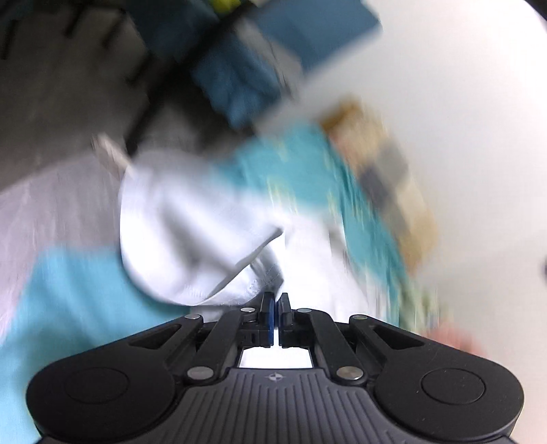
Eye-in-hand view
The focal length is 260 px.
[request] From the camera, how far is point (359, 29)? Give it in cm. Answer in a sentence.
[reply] The estimated depth of point (359, 29) from the camera is 79.8 centimetres.
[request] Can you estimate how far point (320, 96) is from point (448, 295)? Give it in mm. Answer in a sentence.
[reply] The real-world distance between point (448, 295) and point (320, 96) is approximately 1246 millimetres.
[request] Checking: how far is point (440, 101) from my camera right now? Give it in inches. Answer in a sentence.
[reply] The range from the camera to point (440, 101) is 33.9 inches.
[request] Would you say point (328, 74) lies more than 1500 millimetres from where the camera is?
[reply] Nope
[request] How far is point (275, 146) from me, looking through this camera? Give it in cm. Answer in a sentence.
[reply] Point (275, 146) is at a depth of 54.3 centimetres.
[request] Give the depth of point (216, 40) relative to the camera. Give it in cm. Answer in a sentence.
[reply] The z-distance from the camera to point (216, 40) is 45.0 centimetres.
